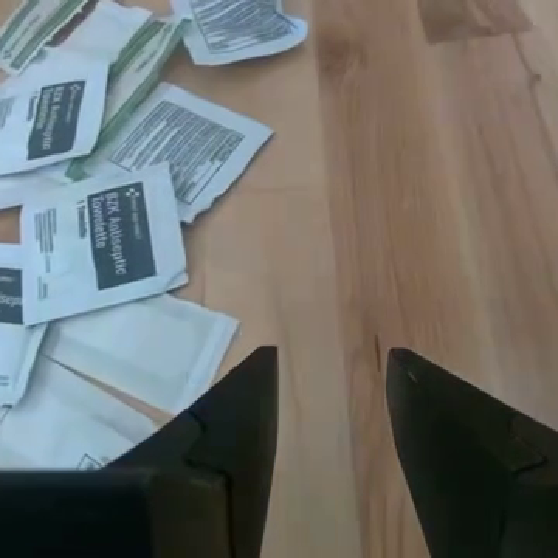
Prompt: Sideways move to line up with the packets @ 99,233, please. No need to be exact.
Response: 3 inches left

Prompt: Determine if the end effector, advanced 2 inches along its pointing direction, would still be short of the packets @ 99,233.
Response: yes

